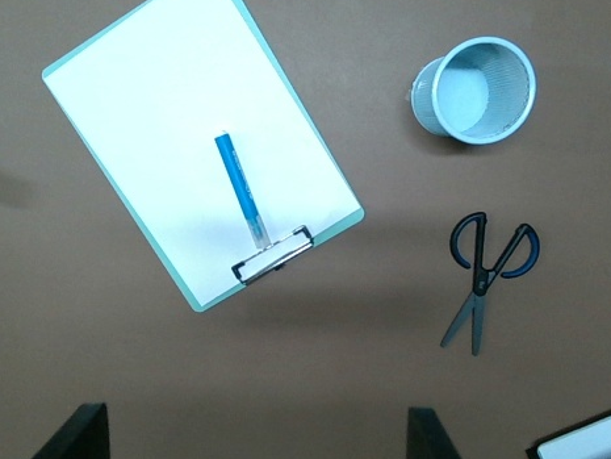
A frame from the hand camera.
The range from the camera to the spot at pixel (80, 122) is 54 centimetres.
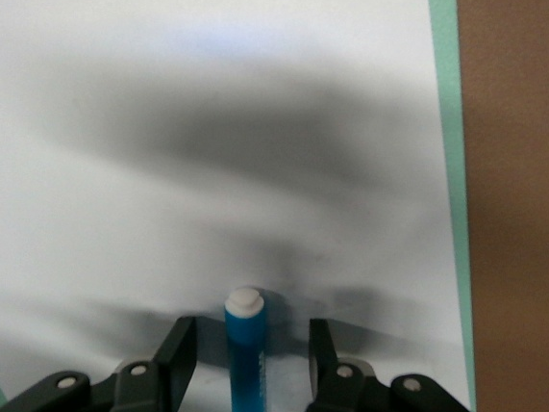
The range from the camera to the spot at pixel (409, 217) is 14 centimetres.
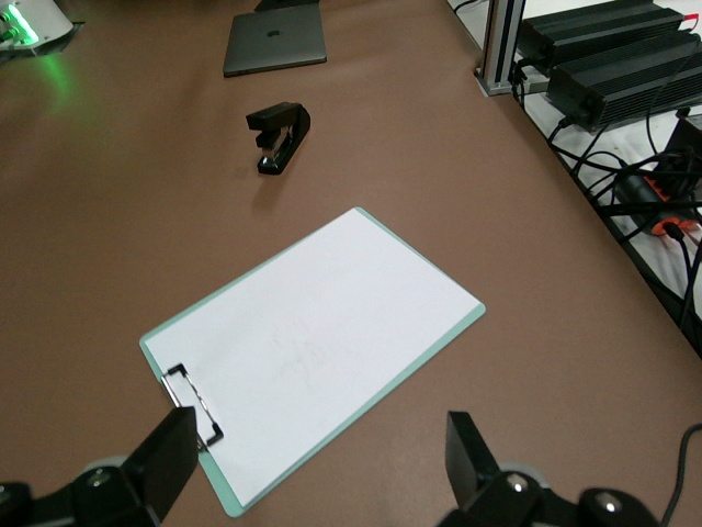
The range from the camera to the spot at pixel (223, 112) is 76 centimetres.
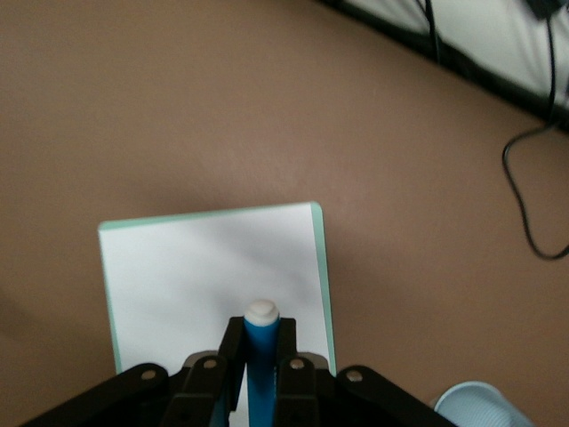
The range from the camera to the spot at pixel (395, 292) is 35 centimetres.
